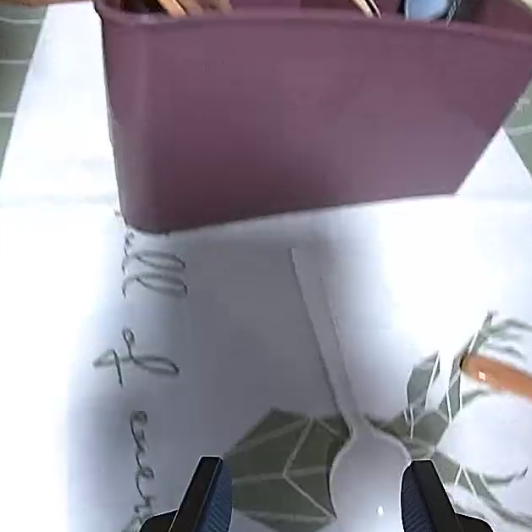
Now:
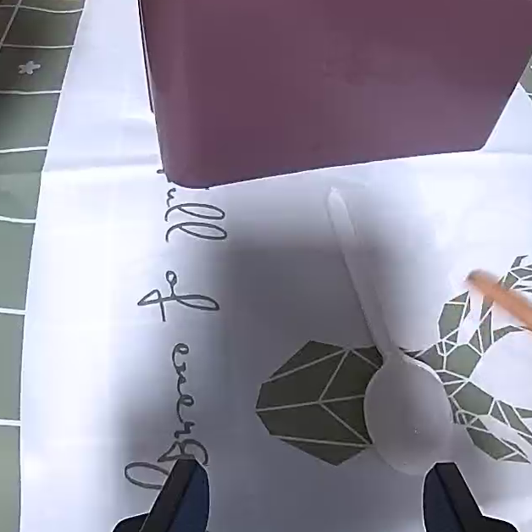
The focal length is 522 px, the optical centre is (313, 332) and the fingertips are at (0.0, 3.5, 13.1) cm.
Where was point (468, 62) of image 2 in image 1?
[450, 108]
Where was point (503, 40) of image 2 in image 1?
[491, 87]
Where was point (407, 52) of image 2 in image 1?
[388, 99]
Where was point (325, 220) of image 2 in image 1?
[290, 275]
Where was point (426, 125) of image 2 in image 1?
[401, 169]
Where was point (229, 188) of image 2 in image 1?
[191, 235]
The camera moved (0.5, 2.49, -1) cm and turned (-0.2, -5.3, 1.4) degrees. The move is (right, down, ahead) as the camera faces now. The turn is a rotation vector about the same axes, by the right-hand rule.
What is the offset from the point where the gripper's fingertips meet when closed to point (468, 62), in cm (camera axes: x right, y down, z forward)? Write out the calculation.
Same point in image 1: (450, 108)
Lens distortion: too large to triangulate
Estimated depth ~ 20.8 cm
Right of the camera ~ 7.1 cm
Down from the camera ~ -12.3 cm
Offset = (right, down, depth) - fingertips = (7.1, -12.3, 20.8) - (0.0, 3.5, 13.1) = (7.1, -15.8, 7.7) cm
Between the fingers? no
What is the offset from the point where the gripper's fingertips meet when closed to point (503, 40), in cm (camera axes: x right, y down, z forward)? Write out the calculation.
Same point in image 1: (491, 87)
Lens distortion: too large to triangulate
Estimated depth ~ 20.1 cm
Right of the camera ~ 8.7 cm
Down from the camera ~ -13.4 cm
Offset = (right, down, depth) - fingertips = (8.7, -13.4, 20.1) - (0.0, 3.5, 13.1) = (8.7, -16.9, 7.0) cm
Between the fingers? no
